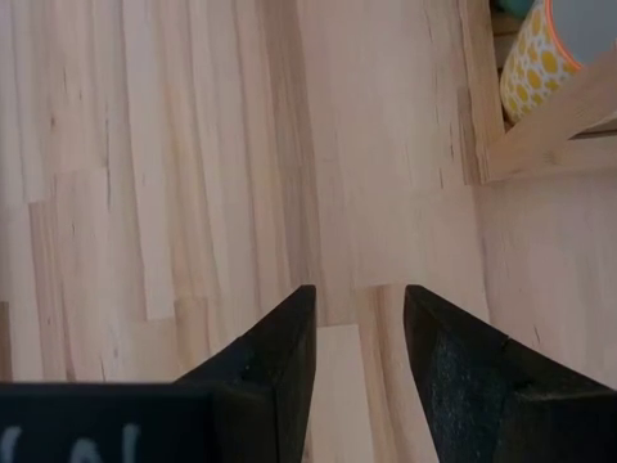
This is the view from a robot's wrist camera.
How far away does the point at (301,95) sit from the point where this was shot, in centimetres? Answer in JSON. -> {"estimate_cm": 32.3}
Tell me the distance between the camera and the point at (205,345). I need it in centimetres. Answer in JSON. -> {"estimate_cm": 31.8}
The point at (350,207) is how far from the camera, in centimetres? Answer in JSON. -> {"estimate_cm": 31.0}
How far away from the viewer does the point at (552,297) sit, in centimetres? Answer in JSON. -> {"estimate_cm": 28.4}
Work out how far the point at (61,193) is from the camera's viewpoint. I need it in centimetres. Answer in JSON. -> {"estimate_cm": 34.5}
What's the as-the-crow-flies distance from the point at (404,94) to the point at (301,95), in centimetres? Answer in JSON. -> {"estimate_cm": 7.9}
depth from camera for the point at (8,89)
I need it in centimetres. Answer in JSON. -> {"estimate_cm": 36.1}
